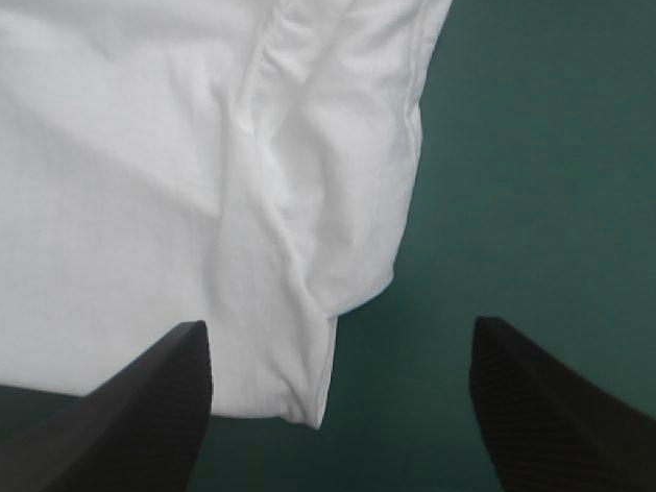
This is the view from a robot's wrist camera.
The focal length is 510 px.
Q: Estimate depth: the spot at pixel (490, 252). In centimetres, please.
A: Around 28.3 cm
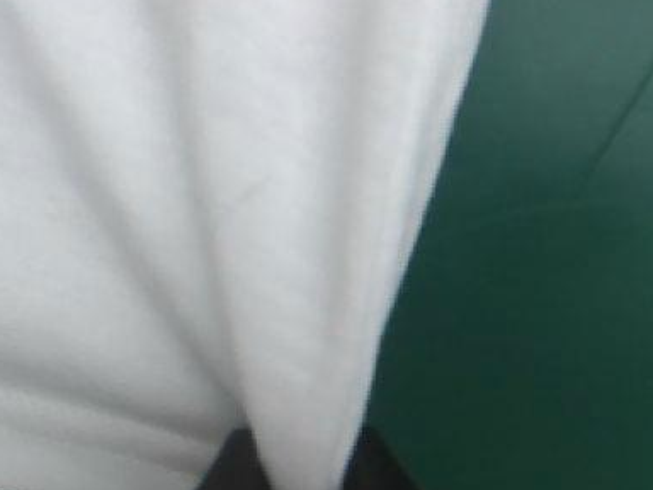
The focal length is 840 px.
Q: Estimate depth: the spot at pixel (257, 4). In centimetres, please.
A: Around 12.5 cm
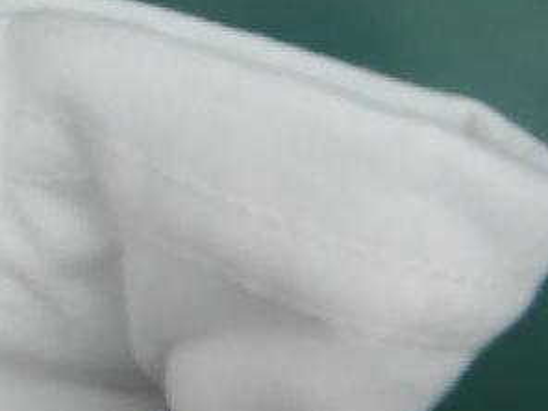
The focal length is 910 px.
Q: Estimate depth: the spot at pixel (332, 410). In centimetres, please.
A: Around 10.0 cm
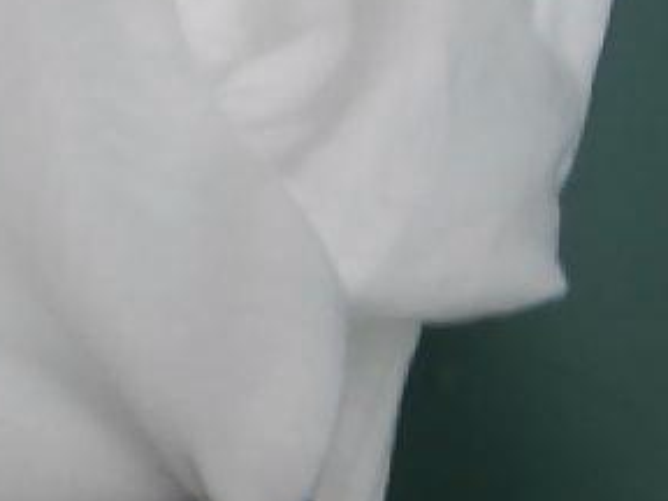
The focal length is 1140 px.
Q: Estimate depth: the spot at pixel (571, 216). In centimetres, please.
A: Around 25.4 cm
